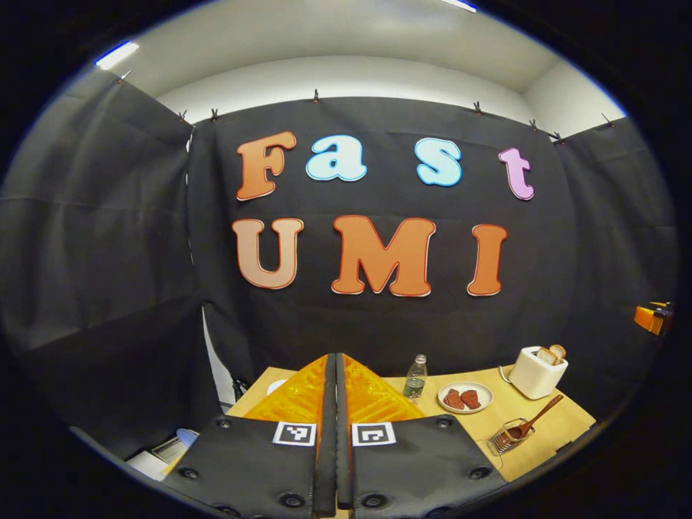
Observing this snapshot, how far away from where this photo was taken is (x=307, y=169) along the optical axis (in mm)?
810

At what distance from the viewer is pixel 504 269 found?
0.75 metres

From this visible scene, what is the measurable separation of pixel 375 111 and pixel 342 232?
1.995 ft

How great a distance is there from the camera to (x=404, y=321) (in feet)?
2.64

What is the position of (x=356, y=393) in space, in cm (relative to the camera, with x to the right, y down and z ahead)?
(0.6, 7.4, 9.4)

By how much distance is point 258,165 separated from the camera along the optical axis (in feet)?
2.72

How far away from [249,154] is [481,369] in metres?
1.46

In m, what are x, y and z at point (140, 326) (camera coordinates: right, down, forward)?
(-0.701, 0.266, 0.520)

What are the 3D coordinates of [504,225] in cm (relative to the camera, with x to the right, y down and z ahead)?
(62.2, -14.8, 73.9)

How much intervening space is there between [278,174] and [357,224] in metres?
0.39

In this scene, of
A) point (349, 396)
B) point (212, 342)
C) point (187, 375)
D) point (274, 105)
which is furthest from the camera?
point (212, 342)

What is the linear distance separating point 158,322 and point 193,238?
18.07 inches

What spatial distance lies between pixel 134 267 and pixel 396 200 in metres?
0.97

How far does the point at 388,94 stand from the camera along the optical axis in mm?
773

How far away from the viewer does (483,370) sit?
753 mm

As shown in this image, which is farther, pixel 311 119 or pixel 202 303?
pixel 202 303

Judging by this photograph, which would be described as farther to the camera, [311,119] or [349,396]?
[311,119]

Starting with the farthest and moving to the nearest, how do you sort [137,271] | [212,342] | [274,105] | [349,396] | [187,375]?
[212,342]
[274,105]
[187,375]
[137,271]
[349,396]

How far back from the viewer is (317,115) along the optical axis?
79.2cm

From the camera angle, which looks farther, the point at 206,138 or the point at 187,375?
the point at 206,138

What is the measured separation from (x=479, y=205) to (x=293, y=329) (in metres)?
0.92

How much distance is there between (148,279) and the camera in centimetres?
60.0

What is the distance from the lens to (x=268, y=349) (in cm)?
92.1
